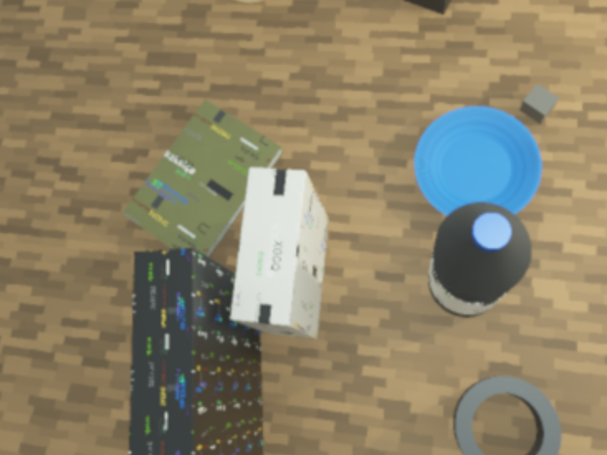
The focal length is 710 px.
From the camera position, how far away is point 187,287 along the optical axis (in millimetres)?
633

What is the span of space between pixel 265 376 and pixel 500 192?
0.377 metres

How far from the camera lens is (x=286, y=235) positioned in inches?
28.00

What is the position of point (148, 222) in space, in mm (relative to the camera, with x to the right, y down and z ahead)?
(-210, -7, 952)

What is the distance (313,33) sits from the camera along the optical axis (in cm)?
99.8

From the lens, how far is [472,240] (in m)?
0.617

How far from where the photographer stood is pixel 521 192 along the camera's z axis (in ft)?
2.937

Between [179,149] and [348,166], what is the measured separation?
234mm

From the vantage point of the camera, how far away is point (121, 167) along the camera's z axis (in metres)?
0.996

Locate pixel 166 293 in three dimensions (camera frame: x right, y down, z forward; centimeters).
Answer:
(-12.3, 5.9, 63.4)

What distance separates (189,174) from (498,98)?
0.428 metres

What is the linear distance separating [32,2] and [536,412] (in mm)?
924

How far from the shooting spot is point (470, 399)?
32.43 inches

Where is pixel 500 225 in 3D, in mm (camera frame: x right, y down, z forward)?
(163, -2, 597)

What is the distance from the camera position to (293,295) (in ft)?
2.317

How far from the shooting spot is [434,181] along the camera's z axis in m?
0.918
